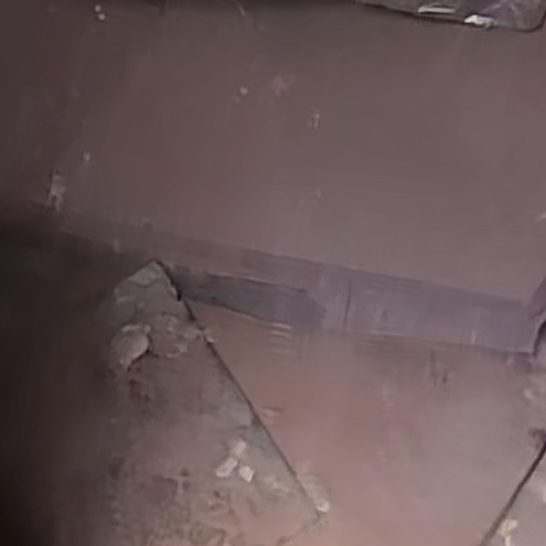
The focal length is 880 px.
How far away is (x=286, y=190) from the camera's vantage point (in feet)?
4.95

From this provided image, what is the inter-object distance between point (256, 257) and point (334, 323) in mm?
179

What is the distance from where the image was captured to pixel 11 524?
55.50 inches

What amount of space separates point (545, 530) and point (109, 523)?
0.67m

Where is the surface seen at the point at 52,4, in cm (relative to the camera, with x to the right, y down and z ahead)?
(-36.1, -43.9, 141.5)

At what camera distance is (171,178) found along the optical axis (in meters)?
1.54

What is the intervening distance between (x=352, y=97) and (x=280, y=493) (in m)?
0.64

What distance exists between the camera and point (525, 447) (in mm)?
1460

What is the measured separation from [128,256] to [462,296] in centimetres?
59.7

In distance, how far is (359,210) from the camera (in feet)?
4.92

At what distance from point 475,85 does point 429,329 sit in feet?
1.37

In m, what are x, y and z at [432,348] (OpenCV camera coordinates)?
(0.273, 0.125, 1.507)

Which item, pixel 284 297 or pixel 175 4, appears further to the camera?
pixel 284 297

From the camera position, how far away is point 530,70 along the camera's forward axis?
4.405ft

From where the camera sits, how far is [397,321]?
151.8 cm

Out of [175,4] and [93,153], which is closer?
[175,4]

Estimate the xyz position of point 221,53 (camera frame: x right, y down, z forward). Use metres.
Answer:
(-0.086, -0.364, 1.433)

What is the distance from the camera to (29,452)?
1.48 metres

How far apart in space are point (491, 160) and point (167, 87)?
0.56 m

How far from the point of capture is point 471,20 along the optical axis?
4.273 feet
